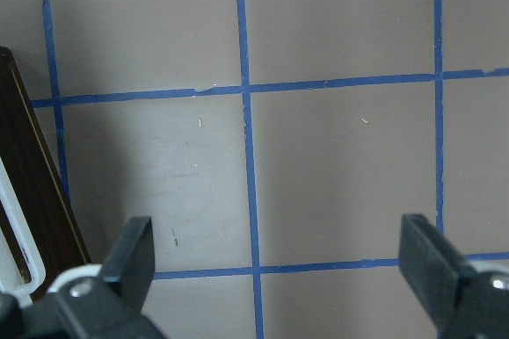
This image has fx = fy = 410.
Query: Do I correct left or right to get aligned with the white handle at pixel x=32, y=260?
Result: left
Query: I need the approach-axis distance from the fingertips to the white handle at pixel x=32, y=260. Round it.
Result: around 18 centimetres
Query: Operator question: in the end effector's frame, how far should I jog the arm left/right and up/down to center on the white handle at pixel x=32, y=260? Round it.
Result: 20 centimetres left, 12 centimetres down
